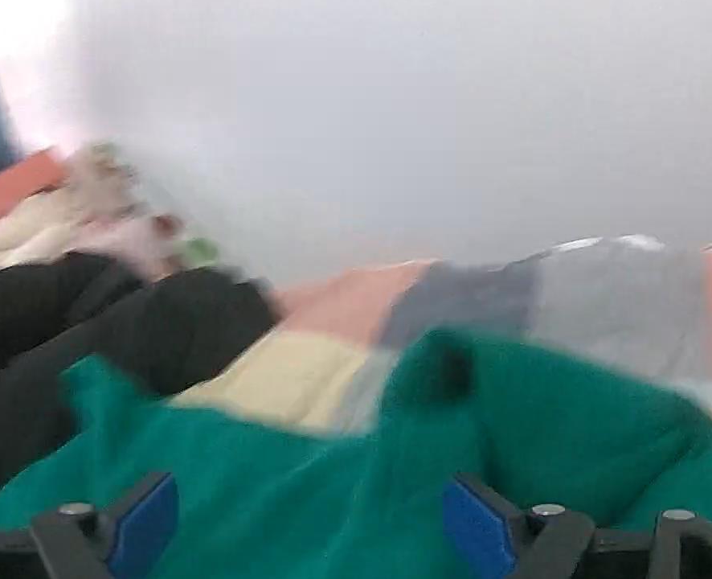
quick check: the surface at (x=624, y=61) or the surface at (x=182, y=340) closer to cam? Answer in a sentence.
Of the surface at (x=182, y=340) and the surface at (x=624, y=61), the one nearer the lens is the surface at (x=182, y=340).
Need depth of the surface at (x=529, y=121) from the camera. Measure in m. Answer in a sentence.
From the viewpoint of this photo, the surface at (x=529, y=121) is 1.51 m away.
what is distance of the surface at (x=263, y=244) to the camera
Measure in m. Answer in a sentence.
The distance from the camera to the surface at (x=263, y=244) is 1.99 m.
